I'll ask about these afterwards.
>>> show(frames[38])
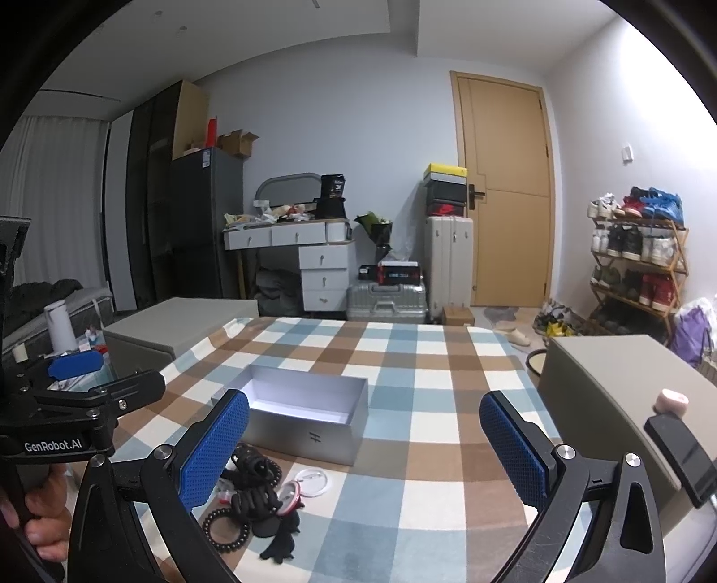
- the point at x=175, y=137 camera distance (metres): 1.63
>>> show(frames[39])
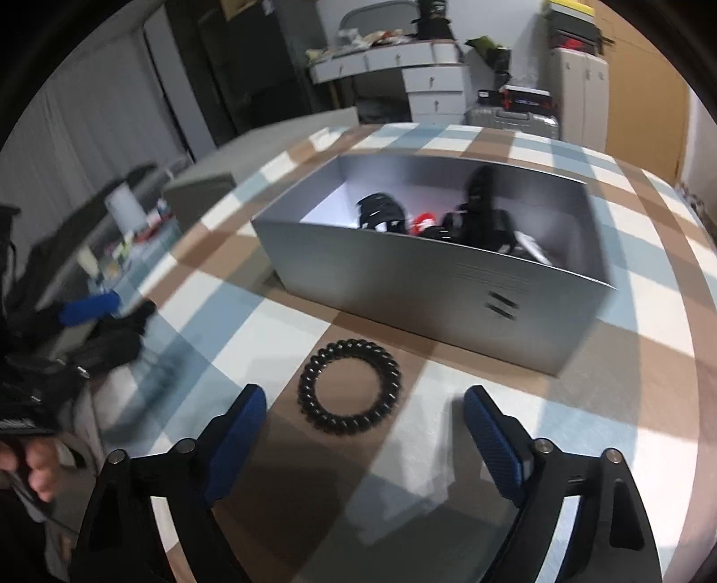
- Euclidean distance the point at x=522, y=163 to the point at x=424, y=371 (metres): 0.31
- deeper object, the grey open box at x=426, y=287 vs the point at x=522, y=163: point at x=522, y=163
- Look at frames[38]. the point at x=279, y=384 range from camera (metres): 0.38
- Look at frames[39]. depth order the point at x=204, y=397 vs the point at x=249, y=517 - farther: point at x=204, y=397
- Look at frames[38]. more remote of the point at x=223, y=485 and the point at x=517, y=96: point at x=517, y=96
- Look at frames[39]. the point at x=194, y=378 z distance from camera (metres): 0.16
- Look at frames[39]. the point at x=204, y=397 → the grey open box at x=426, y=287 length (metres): 0.15
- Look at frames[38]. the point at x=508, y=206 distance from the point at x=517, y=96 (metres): 1.11
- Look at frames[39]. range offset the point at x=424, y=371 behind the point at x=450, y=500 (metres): 0.04
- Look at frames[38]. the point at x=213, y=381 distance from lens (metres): 0.44
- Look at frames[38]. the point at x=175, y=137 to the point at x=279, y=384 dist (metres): 2.58
